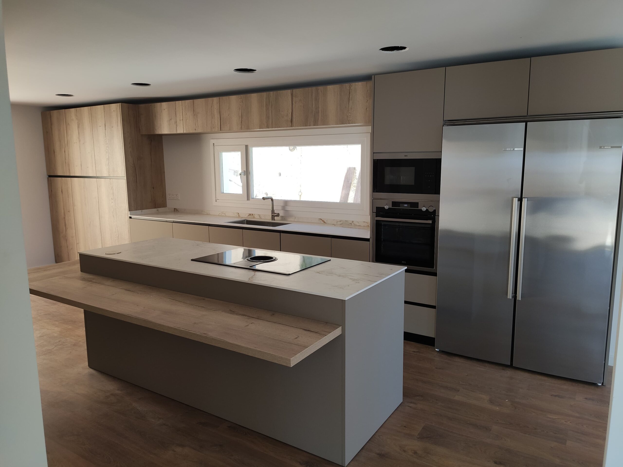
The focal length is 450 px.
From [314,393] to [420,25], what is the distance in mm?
2147

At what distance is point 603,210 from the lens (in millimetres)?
2906

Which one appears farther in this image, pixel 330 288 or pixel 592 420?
pixel 592 420

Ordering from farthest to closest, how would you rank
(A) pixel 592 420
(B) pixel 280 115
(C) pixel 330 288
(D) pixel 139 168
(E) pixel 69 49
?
(D) pixel 139 168, (B) pixel 280 115, (E) pixel 69 49, (A) pixel 592 420, (C) pixel 330 288

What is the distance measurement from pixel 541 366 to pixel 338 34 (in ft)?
8.83

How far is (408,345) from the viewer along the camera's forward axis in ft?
12.4

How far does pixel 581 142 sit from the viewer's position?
292cm

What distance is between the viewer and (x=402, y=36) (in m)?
2.83

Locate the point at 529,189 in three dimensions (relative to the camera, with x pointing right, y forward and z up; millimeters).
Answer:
(1515, 3111, 305)

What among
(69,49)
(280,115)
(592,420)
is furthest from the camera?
(280,115)

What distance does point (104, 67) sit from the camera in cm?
370

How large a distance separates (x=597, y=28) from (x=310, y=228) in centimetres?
273

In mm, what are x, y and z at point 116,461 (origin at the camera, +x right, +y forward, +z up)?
(-996, 2295, -1165)

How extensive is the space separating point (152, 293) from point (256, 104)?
8.55 ft

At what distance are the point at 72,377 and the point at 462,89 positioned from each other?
354 centimetres

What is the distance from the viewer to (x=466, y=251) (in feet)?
11.2

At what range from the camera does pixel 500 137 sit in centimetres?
318

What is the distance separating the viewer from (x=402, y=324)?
9.05ft

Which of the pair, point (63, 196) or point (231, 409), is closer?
point (231, 409)

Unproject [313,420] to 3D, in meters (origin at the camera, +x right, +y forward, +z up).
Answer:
(0.01, 2.29, -0.96)

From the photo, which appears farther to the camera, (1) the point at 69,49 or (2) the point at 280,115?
(2) the point at 280,115

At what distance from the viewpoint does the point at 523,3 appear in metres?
2.25

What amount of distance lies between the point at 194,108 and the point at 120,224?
184cm
